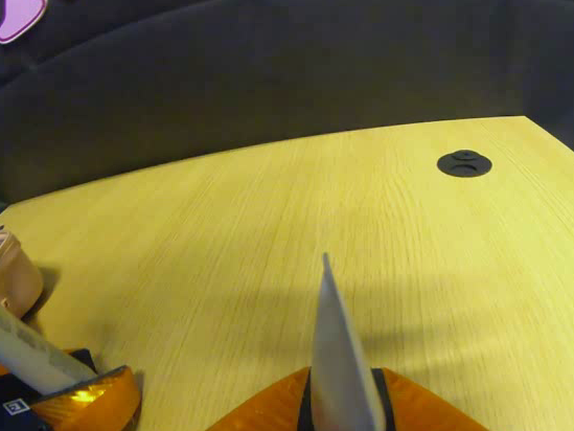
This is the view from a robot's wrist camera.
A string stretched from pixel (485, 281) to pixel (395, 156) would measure 210 mm.
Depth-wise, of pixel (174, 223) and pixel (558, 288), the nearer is pixel (558, 288).
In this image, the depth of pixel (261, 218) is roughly 308 mm.
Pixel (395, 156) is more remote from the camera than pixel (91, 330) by 116 mm.
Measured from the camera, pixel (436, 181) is 288 mm away.
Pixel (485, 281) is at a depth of 177 mm.
